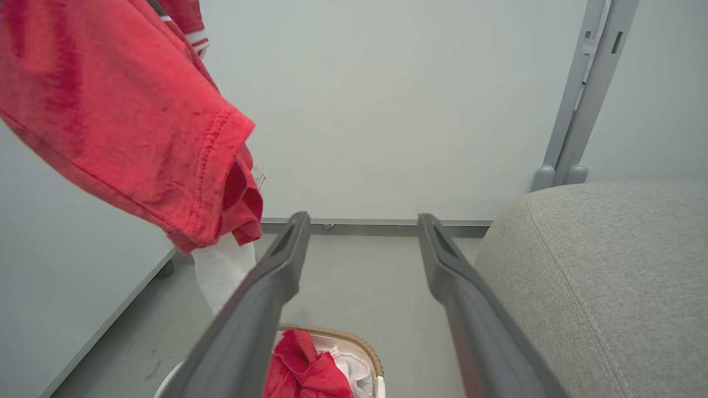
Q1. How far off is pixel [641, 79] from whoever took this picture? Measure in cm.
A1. Close to 47.3 cm.

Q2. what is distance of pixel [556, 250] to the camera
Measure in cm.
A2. Looks like 28.0 cm.

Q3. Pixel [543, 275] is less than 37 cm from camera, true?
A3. Yes

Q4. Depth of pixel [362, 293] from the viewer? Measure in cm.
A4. Roughly 64.6 cm from the viewpoint.

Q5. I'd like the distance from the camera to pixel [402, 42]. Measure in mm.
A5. Somewhere near 507 mm.

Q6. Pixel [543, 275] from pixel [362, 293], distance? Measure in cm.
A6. Straight line: 43.6 cm.

